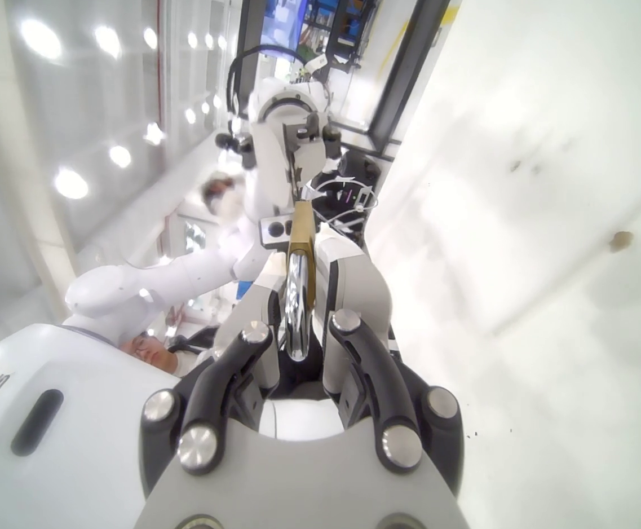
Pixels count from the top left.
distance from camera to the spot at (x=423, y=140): 43.1cm.
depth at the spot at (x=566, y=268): 18.3cm.
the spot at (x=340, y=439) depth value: 6.2cm.
